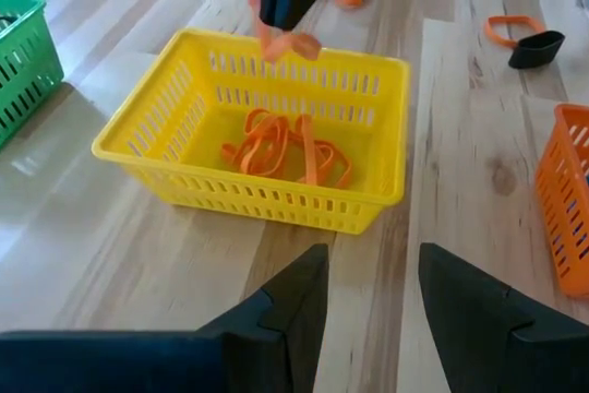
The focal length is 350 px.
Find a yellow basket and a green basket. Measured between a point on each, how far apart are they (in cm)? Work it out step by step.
Yellow basket: pixel (208, 81), depth ≈ 24.9 cm
Green basket: pixel (27, 61), depth ≈ 23.6 cm
Offset in the image plane ≈ 11.8 cm
Depth offset = 24.9 - 23.6 = 1.3 cm
Distance = sqrt(offset in the image plane^2 + depth offset^2) = sqrt(11.8^2 + 1.3^2) = 11.9 cm
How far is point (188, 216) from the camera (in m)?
0.216
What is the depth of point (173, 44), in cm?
21.9
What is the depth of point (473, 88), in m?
0.306
